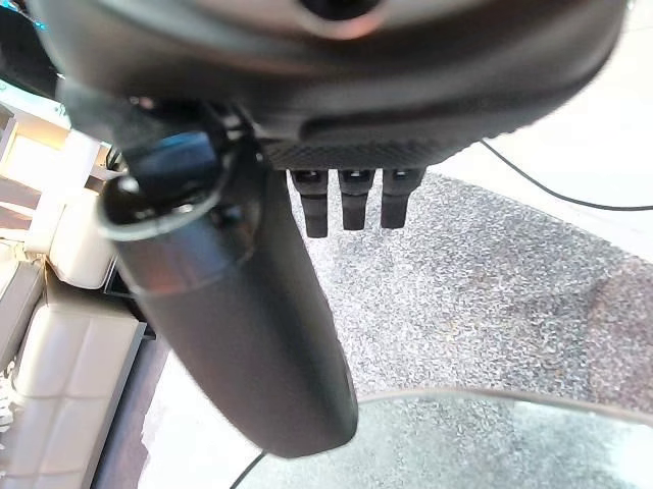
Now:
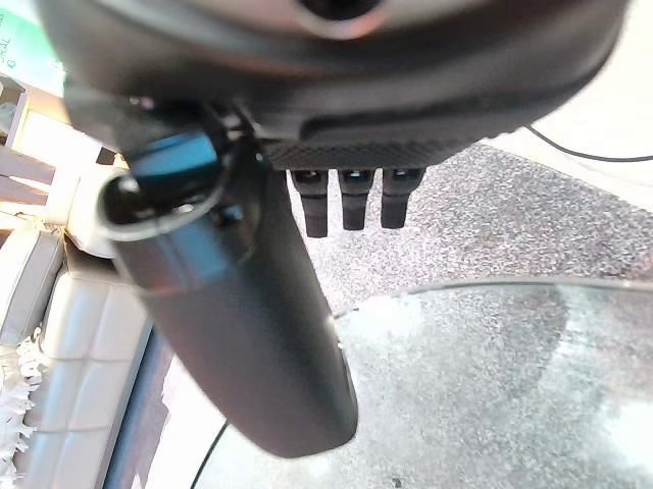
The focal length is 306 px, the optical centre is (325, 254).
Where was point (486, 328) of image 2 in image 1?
[485, 374]
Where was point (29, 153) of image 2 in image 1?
[14, 177]
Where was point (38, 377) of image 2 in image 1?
[9, 417]
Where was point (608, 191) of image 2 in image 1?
[600, 236]
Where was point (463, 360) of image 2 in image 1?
[461, 407]
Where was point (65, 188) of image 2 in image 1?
[50, 216]
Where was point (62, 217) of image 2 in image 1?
[45, 245]
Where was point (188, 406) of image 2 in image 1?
[169, 449]
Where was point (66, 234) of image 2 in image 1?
[48, 263]
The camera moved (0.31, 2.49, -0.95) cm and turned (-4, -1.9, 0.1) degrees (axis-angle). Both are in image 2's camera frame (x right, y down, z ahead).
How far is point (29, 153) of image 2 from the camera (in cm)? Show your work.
Same point in image 1: (14, 177)
Lens distortion: small
Corrected for the turn = (14, 177) rotated by (4, 1.9, -0.1) degrees = (28, 157)
Shift in y = 157 − 153 = 4 px, too small to triangulate
Depth ≈ 142.4 cm
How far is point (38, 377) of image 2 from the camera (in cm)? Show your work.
Same point in image 1: (9, 417)
Lens distortion: too large to triangulate
Depth ≈ 76.6 cm
